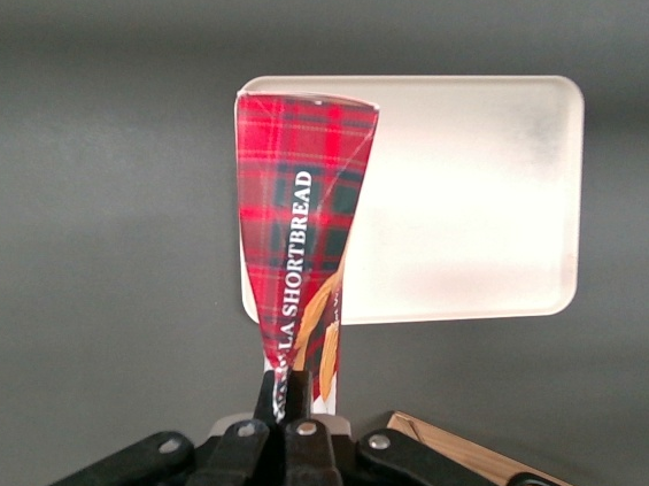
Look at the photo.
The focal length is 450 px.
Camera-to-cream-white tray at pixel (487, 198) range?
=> 495 millimeters
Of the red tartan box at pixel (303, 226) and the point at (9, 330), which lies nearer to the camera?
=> the red tartan box at pixel (303, 226)
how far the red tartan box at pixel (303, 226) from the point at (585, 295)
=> 497 millimeters
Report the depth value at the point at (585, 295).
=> 519 millimeters
